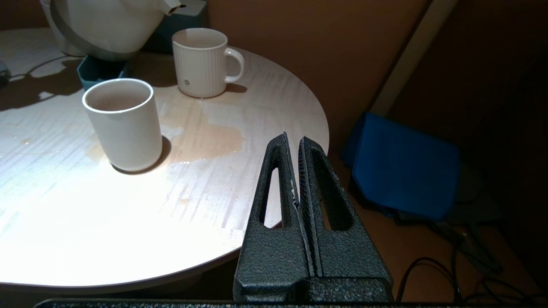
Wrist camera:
Measured from the camera, the point at (42, 235) is 291 millimetres away.
The 3D distance between the point at (178, 44) and the point at (287, 66) comes to 384 millimetres.
The z-distance from the camera to the point at (287, 66) is 778 millimetres.
In the depth comparison of the point at (14, 116) and the point at (380, 229), the closer one is the point at (14, 116).
The distance from the point at (380, 229) to the point at (42, 235) is 666 millimetres.
